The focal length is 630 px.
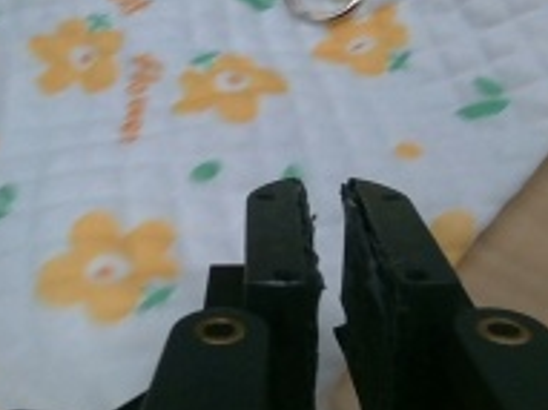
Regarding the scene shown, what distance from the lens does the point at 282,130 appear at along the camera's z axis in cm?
15.9

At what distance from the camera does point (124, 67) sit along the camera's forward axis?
17.0 centimetres

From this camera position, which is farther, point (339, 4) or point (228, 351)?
point (339, 4)

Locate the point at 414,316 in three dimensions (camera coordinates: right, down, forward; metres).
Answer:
(0.016, 0.013, 0.072)

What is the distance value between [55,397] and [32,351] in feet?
0.038

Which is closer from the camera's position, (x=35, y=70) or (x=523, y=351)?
(x=523, y=351)

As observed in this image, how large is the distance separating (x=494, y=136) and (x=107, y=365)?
11.1cm

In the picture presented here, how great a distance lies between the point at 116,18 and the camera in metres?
0.178

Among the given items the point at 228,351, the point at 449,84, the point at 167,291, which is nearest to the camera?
the point at 228,351

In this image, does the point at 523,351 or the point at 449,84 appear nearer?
the point at 523,351

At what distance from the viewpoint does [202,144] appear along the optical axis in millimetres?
156

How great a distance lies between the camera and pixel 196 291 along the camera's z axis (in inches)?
4.69

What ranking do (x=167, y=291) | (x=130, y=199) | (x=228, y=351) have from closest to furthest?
(x=228, y=351)
(x=167, y=291)
(x=130, y=199)

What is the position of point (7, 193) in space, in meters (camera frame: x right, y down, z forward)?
(-0.064, -0.003, 0.148)

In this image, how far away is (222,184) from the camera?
0.487 feet

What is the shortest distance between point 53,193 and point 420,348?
10.4 centimetres

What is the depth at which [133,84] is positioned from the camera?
167 millimetres

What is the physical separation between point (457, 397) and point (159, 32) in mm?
139

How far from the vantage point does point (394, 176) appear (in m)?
0.154

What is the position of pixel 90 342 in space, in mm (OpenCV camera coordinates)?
(-32, 24, 110)

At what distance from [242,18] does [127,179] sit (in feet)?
0.212

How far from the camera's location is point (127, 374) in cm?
10.4
